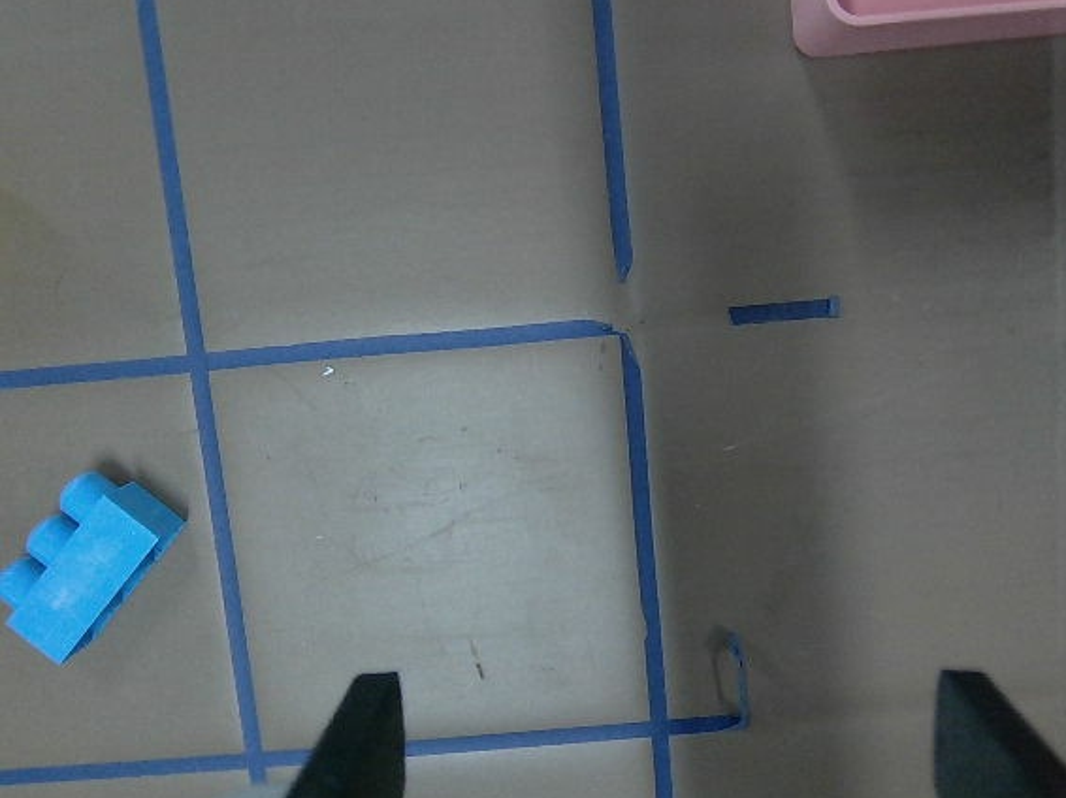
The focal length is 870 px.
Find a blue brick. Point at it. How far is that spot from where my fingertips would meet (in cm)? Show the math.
Where the fingertips would meet: pixel (675, 685), depth ~ 16.0 cm
Blue brick: pixel (95, 548), depth ~ 46.9 cm
Forward = object depth - fingertip depth = 46.9 - 16.0 = 30.9 cm
Right of the fingertips ~ -28.8 cm
Down from the fingertips ~ 3.7 cm
Distance = sqrt(forward**2 + right**2 + down**2) = sqrt(30.9**2 + (-28.8)**2 + 3.7**2) = 42.4 cm
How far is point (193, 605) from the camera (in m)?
0.507
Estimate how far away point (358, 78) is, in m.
0.467
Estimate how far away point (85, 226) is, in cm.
47.7
